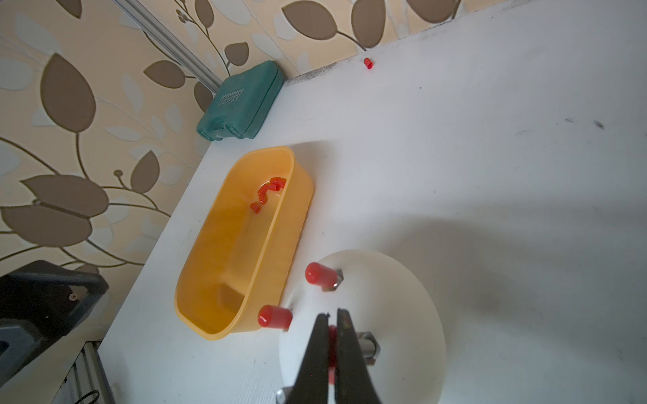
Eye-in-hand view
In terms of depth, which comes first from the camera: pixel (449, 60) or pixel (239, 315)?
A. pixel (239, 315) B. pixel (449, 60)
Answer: A. pixel (239, 315)
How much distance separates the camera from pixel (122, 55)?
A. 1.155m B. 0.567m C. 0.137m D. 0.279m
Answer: B. 0.567m
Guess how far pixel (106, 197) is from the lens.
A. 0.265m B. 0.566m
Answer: B. 0.566m
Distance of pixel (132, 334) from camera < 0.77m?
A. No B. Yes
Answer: B. Yes
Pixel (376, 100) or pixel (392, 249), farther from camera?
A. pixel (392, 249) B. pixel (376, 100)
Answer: B. pixel (376, 100)
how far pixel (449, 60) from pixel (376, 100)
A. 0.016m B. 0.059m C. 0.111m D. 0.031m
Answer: C. 0.111m
